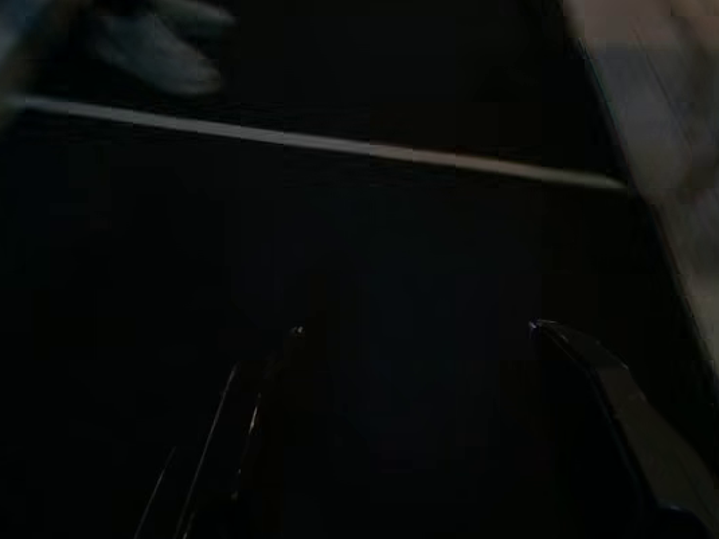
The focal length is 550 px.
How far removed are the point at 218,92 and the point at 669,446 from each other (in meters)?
1.16

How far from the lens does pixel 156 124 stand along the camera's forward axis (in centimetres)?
103.5

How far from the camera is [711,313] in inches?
40.80

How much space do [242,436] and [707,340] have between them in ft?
3.71

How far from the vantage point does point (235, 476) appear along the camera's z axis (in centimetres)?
7.3

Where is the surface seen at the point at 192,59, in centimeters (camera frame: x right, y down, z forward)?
(-35.2, -44.3, 113.3)

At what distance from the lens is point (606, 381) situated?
0.08 m

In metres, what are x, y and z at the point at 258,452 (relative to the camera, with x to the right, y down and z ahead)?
(-0.014, 0.025, 0.078)

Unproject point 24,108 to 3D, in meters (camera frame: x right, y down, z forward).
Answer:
(-0.618, -0.299, 1.003)

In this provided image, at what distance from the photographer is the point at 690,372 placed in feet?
3.07

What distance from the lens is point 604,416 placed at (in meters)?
0.08

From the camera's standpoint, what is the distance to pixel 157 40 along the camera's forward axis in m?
1.09

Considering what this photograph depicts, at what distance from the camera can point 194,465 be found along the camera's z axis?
77mm

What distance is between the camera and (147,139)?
1.01 meters
